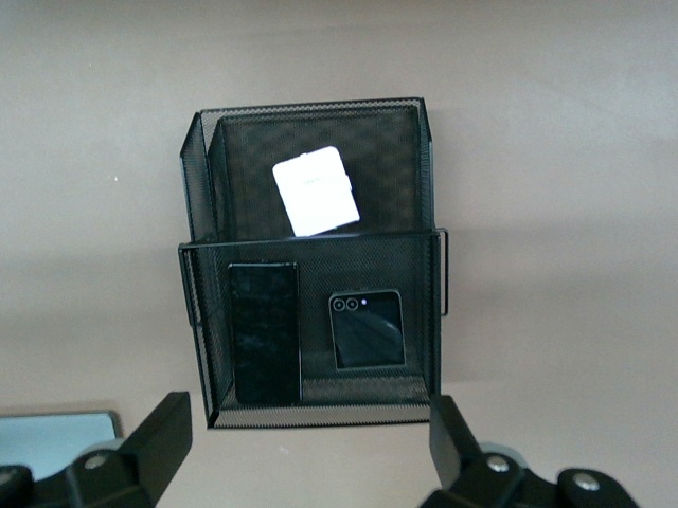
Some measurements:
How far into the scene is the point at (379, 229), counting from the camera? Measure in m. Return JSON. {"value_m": 0.532}
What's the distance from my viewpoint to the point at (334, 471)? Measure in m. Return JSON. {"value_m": 0.615}
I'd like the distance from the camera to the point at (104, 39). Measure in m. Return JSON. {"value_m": 0.493}
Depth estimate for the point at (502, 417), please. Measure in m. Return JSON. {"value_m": 0.586}
